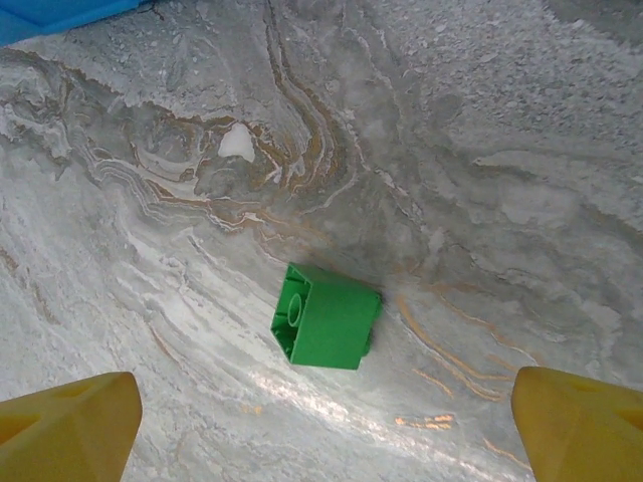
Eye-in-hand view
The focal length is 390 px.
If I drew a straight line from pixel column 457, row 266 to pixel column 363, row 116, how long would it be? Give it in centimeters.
7.3 centimeters
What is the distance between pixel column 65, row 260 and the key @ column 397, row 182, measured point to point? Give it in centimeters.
I can't tell, because I don't see any key.
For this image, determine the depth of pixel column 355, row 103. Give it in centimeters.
16.8 centimeters
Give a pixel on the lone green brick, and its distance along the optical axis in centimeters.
column 327, row 317, 14.3 centimeters
